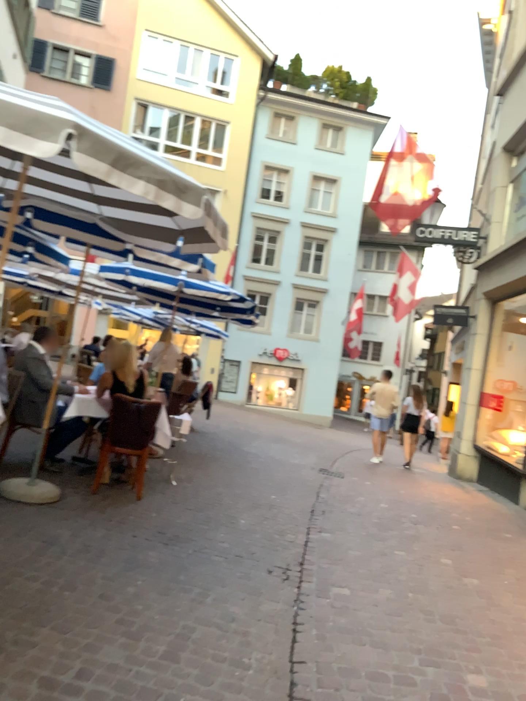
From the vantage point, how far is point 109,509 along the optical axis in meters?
4.55

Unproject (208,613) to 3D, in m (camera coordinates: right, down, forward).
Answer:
(-0.28, 1.43, 3.10)

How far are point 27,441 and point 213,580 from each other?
2.04 meters

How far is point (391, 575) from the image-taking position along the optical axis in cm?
412

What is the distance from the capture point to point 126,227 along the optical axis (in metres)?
3.69

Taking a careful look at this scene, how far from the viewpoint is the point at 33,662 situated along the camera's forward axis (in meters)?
2.36

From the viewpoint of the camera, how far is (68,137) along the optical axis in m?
1.94

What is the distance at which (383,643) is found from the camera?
306cm

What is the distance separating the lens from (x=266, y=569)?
12.8ft

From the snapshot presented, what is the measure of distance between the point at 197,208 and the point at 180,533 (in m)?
2.75

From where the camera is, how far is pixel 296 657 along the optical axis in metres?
2.82

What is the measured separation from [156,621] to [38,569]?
81 centimetres

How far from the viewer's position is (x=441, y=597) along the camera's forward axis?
12.5ft

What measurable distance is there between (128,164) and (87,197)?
1.63m

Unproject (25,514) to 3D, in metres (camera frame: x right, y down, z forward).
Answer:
(-1.66, 1.20, 4.10)

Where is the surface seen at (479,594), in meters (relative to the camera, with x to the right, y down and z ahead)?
(1.47, 1.70, 3.96)
